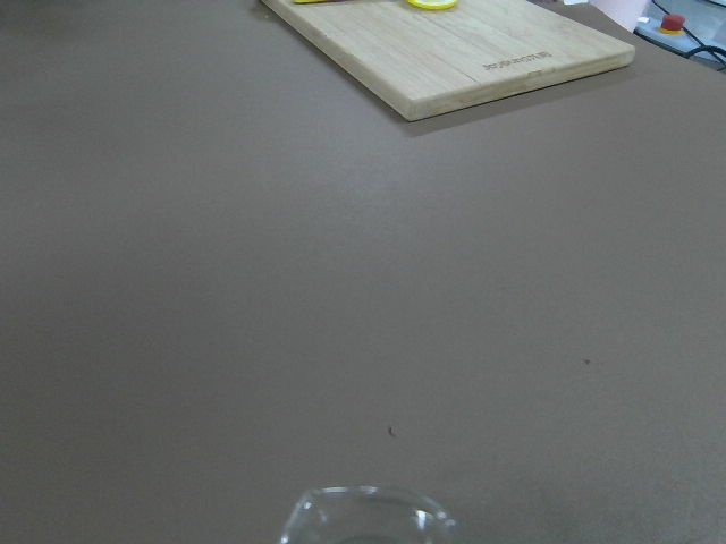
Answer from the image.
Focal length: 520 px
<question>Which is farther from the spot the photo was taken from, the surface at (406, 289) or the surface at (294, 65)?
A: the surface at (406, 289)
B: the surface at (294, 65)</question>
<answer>B</answer>
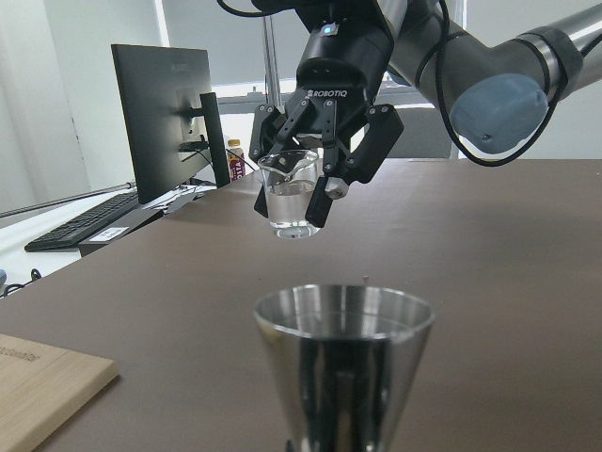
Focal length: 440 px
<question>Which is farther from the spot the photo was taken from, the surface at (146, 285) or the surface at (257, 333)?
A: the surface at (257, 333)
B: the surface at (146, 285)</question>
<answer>B</answer>
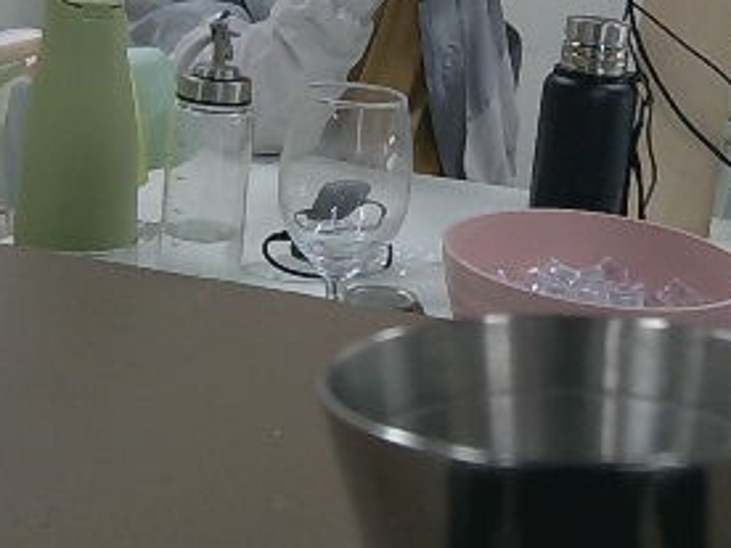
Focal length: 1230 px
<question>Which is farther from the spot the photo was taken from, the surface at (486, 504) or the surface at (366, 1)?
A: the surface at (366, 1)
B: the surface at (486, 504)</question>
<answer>A</answer>
